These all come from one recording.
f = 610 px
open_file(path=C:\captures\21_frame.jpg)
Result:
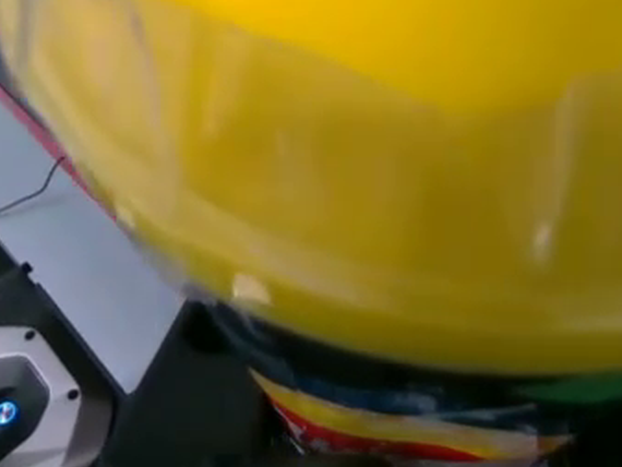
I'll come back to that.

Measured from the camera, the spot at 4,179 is 1.41 meters away.
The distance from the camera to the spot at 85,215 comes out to 1.38 meters.
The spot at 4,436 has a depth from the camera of 0.41 meters.
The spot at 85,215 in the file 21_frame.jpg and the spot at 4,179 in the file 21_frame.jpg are 0.21 meters apart.
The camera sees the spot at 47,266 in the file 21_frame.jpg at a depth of 1.36 meters.
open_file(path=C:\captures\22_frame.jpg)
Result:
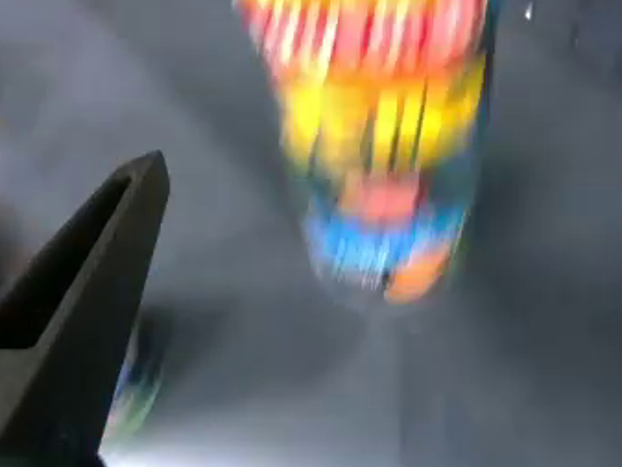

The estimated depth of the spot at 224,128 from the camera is 0.29 meters.
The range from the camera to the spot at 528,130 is 0.26 meters.
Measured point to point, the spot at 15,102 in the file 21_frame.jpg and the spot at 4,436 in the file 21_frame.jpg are 1.23 meters apart.
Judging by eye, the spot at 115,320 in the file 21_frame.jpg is 1.27 meters from the camera.
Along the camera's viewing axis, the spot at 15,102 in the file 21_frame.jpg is 1.45 meters out.
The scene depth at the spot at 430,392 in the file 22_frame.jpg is 0.22 meters.
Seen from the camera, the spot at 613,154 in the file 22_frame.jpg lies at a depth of 0.25 meters.
